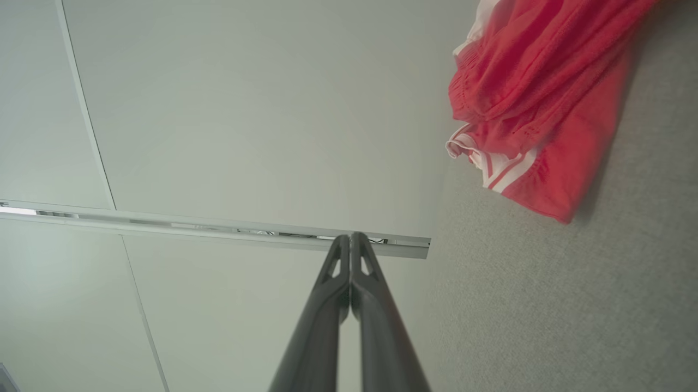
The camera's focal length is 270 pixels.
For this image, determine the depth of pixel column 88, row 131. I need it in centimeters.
71.4

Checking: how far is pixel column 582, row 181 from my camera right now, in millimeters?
166

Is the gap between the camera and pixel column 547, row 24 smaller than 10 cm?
Nope

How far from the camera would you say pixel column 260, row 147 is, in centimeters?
72.9

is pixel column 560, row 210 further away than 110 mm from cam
Yep

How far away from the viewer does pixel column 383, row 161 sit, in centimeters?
73.5

